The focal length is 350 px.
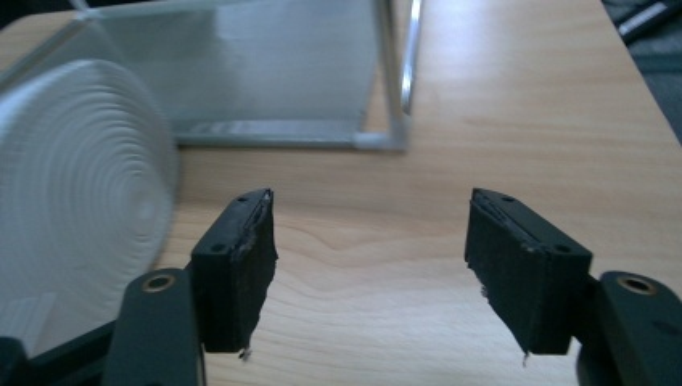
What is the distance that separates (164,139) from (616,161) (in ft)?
0.93

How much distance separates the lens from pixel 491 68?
0.892 feet

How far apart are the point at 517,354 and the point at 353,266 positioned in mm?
86

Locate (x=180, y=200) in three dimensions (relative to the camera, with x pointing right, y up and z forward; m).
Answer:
(-0.111, -0.005, 0.244)

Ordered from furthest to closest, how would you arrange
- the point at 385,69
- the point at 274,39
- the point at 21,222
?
the point at 274,39
the point at 385,69
the point at 21,222

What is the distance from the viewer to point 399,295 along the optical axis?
177 millimetres

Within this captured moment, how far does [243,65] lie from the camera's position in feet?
1.11

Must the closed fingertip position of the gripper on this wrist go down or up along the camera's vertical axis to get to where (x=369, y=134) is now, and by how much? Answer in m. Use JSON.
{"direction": "up", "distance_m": 0.046}

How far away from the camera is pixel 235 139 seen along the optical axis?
10.43 inches

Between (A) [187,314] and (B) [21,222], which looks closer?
(A) [187,314]

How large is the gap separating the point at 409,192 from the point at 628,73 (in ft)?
0.60

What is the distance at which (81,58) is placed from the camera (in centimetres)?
41.5

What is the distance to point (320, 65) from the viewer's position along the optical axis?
0.31 m

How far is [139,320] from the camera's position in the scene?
0.197 ft

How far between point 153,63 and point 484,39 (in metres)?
0.33

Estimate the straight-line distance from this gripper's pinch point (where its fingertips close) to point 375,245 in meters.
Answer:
0.09

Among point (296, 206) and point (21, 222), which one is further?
point (296, 206)

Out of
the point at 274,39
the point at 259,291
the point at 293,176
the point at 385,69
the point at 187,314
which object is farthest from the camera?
the point at 274,39

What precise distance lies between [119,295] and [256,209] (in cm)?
13.7

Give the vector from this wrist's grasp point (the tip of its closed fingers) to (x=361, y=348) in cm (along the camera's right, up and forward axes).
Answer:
(0.1, -6.7, 5.3)

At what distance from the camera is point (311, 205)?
0.22 m

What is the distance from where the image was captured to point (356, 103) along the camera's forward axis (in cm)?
27.2

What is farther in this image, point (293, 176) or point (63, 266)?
point (293, 176)

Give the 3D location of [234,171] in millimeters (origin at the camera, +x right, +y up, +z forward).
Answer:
(-77, 15, 252)

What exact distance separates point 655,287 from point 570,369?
0.11 meters

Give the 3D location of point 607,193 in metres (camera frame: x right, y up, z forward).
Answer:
(0.147, -0.001, 0.191)

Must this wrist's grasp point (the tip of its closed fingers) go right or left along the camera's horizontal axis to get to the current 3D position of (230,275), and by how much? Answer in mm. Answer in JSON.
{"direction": "left", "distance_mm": 31}
